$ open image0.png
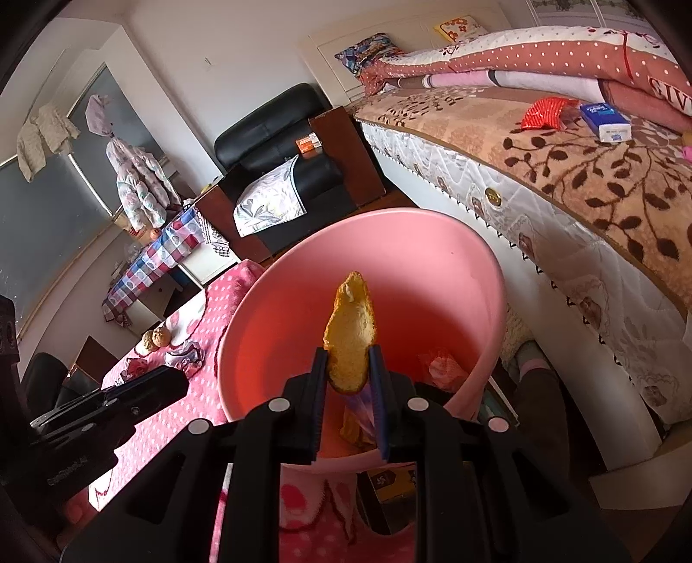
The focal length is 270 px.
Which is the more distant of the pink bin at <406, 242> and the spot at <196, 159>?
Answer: It would be the spot at <196, 159>.
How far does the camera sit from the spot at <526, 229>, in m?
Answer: The depth is 0.336 m.
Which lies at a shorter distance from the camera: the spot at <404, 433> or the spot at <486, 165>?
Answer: The closer one is the spot at <404, 433>.
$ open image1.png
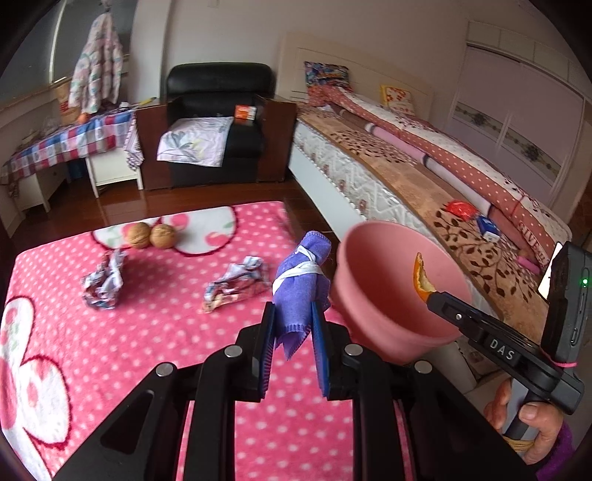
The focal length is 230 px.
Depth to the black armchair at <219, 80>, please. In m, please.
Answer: Roughly 1.238 m from the viewpoint.
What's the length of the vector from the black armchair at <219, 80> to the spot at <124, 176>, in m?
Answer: Just about 0.937 m.
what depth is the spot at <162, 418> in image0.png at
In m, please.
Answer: Its depth is about 0.241 m.
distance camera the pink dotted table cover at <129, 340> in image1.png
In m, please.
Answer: Looks like 0.180 m.
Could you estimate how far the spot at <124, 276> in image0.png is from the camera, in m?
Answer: 1.357 m from the camera.
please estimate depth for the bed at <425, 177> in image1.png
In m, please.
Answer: 0.644 m or so.
